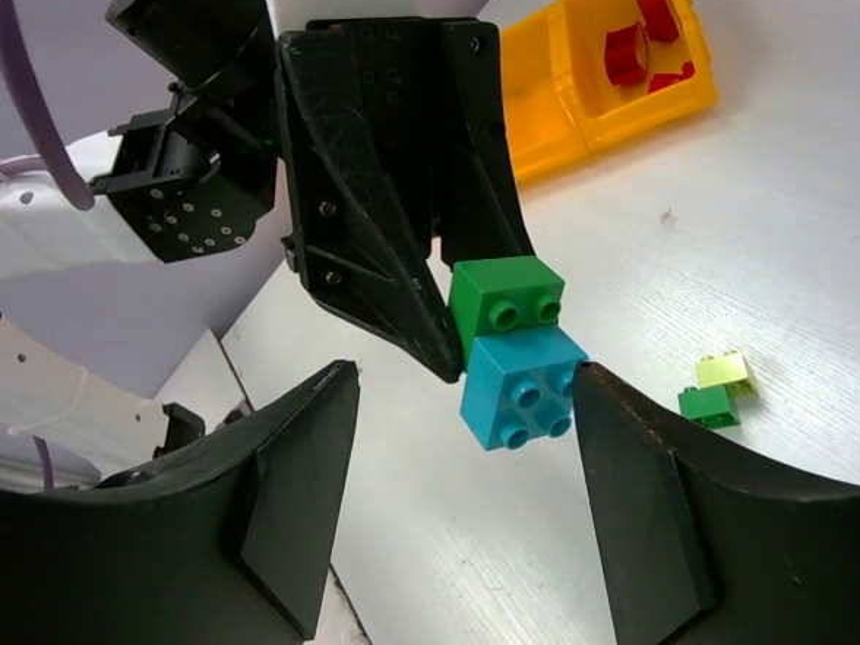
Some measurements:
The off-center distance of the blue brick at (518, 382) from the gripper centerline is 1.6 cm to the right.
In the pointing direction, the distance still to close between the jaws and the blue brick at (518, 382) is 0.8 cm.
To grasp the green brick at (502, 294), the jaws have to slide right.
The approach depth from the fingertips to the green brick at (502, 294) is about 3.1 cm.
